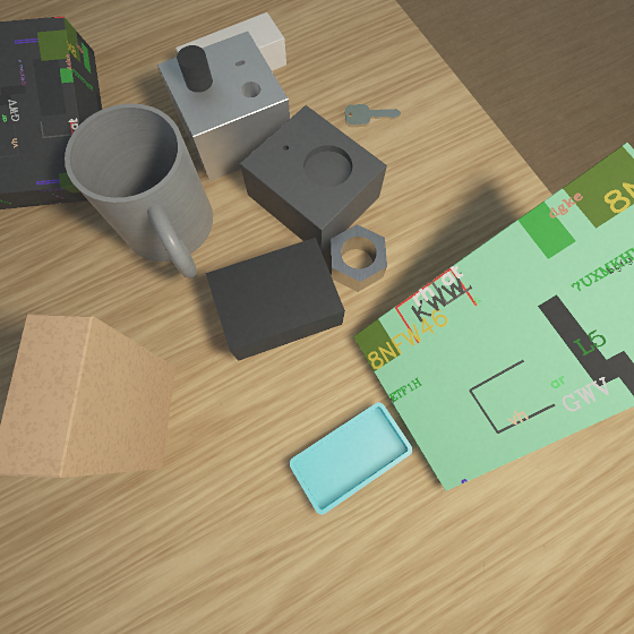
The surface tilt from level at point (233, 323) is 0°.
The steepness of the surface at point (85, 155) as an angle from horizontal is 90°.
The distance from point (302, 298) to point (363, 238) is 2.6 inches.
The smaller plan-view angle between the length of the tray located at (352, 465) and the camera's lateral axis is 32°.
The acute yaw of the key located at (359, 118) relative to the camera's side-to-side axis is 3°.
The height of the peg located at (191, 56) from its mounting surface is 0.8 inches.
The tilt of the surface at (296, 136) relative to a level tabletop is 0°.
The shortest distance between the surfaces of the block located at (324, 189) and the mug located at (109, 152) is 1.2 inches.
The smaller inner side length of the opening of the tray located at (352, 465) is 1.3 inches.
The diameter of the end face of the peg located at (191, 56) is 0.8 inches.
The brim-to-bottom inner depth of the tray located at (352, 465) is 0.3 inches.
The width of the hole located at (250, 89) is 0.6 inches.
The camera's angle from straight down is 17°.
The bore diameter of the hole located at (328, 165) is 1.3 inches.
